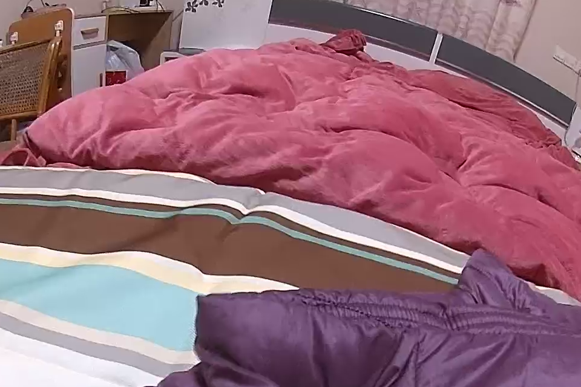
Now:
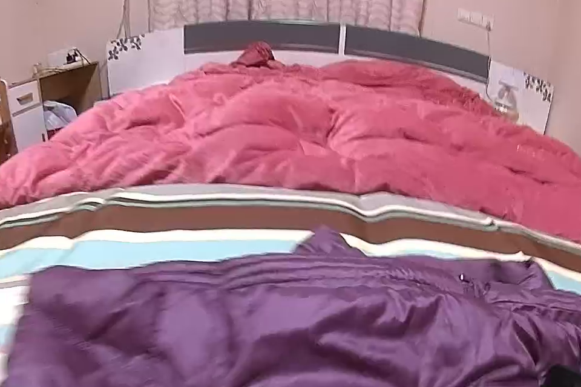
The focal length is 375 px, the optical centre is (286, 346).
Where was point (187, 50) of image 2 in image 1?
[272, 19]
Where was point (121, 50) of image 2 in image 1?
[201, 4]
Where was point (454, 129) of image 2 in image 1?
[572, 194]
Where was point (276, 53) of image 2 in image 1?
[367, 45]
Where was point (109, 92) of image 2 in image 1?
[178, 44]
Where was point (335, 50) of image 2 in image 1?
[427, 57]
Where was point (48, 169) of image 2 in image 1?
[127, 121]
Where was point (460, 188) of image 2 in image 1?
out of view
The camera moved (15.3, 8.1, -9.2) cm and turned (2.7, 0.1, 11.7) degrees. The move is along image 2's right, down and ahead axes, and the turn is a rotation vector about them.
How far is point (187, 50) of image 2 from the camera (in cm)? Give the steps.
Match in image 1: (272, 19)
Lens distortion: too large to triangulate
Depth ≈ 164.9 cm
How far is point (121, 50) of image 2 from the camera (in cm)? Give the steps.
Match in image 1: (201, 4)
Lens distortion: too large to triangulate
Depth ≈ 162.0 cm
